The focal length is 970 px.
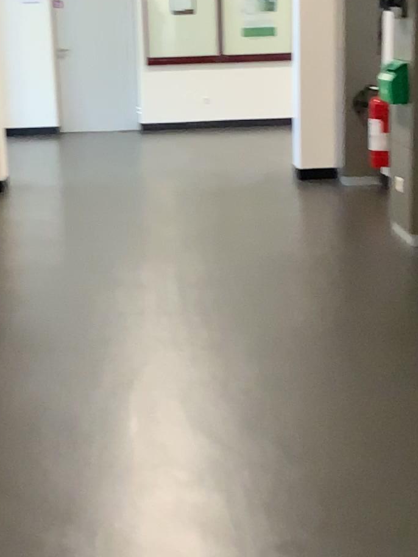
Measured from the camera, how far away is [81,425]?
345cm

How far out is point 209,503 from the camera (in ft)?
9.55

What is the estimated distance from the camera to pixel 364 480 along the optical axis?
3.03 metres

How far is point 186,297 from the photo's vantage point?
4.89 meters

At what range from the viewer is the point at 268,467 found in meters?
3.13
